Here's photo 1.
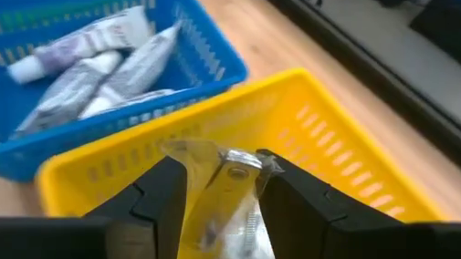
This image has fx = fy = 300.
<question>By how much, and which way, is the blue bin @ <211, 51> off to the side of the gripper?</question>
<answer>0.1 inches to the left.</answer>
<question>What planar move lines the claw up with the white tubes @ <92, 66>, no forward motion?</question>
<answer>3.2 inches to the left, then 0.5 inches up.</answer>
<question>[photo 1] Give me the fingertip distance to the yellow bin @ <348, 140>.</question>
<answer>Approx. 3.5 inches.</answer>
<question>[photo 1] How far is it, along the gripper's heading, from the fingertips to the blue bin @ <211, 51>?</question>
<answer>Approx. 4.0 inches.</answer>
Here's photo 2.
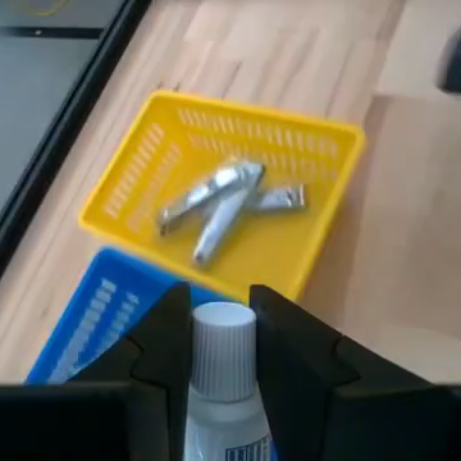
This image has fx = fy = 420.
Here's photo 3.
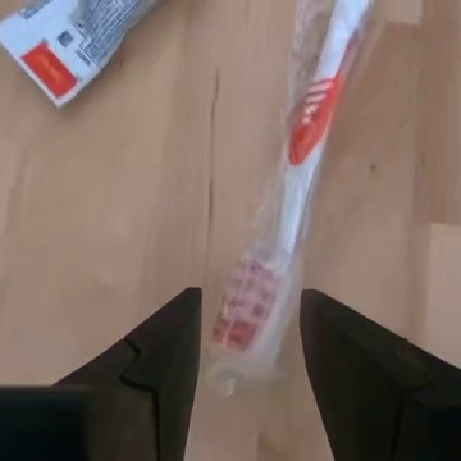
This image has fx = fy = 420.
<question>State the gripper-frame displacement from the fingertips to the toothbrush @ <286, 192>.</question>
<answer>0.5 inches to the right, then 0.8 inches up, then 1.6 inches forward.</answer>
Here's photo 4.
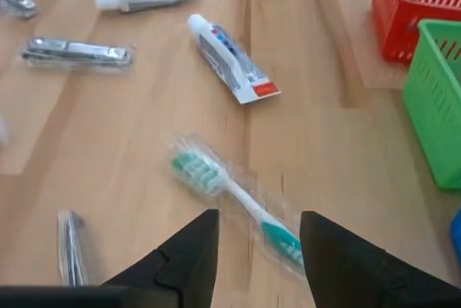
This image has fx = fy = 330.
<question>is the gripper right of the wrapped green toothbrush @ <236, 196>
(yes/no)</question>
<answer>Yes.</answer>
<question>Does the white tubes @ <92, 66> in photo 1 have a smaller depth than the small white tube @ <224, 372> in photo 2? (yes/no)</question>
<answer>No.</answer>
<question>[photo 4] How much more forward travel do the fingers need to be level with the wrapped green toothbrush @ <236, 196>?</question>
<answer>Approx. 3.1 inches.</answer>
